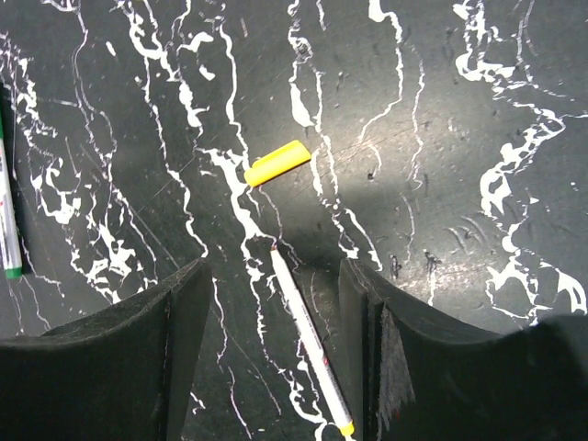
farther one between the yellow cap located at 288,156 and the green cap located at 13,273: The green cap.
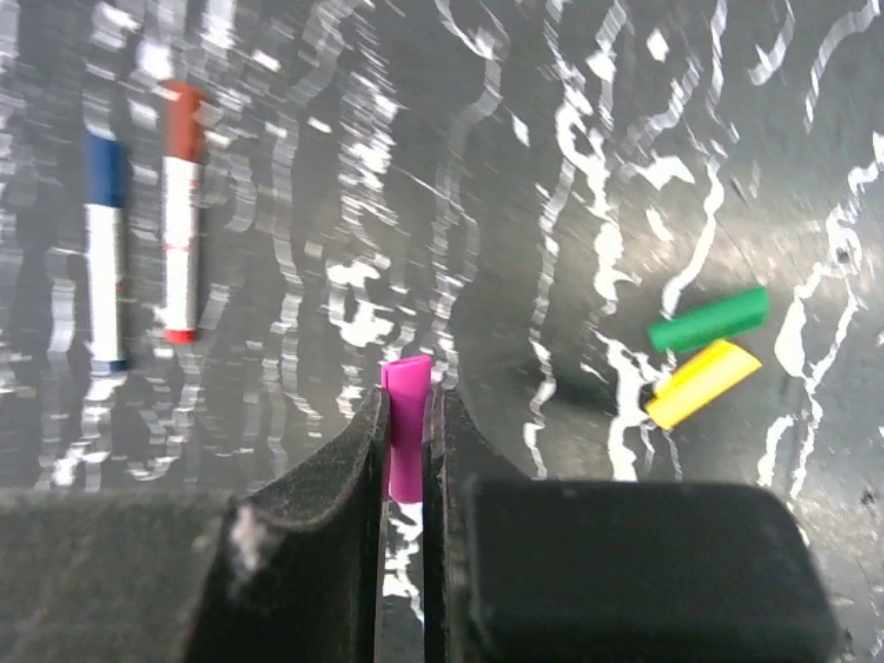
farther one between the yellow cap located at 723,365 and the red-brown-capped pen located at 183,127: The red-brown-capped pen.
